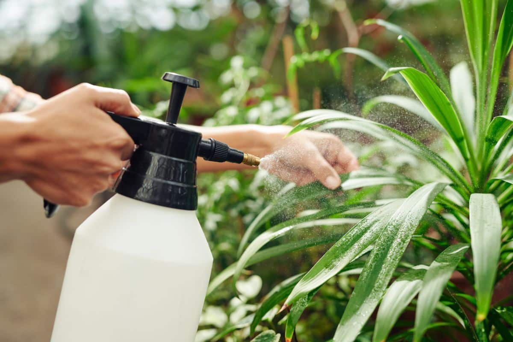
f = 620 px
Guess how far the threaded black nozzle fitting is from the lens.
0.77 m
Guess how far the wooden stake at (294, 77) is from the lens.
1.62 m
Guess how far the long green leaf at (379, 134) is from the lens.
0.91 m
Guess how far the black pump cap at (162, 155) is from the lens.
0.71 m
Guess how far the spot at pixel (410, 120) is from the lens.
1.03 m
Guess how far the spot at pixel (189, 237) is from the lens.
0.70 m
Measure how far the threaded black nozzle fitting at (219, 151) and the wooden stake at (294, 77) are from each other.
0.88 m
